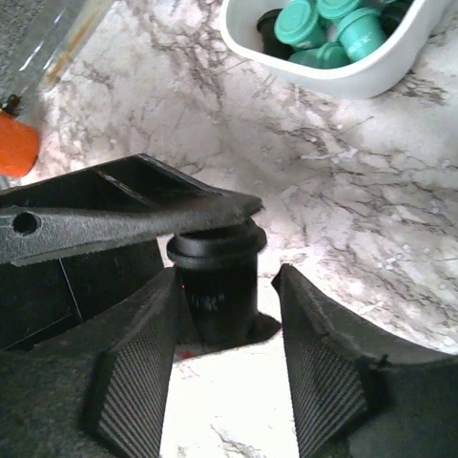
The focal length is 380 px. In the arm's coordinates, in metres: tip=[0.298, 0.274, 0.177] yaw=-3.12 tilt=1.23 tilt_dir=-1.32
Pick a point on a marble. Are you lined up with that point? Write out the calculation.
Marble: at (400, 195)
Spot straight below the gripper: (345, 305)
Offset right in the picture ≈ 0.049 m
Offset up in the picture ≈ 0.076 m
Picture right, in the arm's axes = (cos(yaw), sin(yaw)) = (cos(-3.12), sin(-3.12)) = (-1.000, -0.022)
Picture up, in the arm's axes = (-sin(yaw), cos(yaw)) = (0.022, -1.000)
Move = offset right * picture right + offset up * picture up = 0.049 * (-1.000, -0.022) + 0.076 * (0.022, -1.000) = (-0.047, -0.077) m
New position = tip + move = (0.298, 0.274) + (-0.047, -0.077) = (0.251, 0.197) m
Distance to move = sqrt((-0.047)^2 + (-0.077)^2) = 0.090 m
Lined up (within 0.02 m)? 0.090 >= 0.02, so no
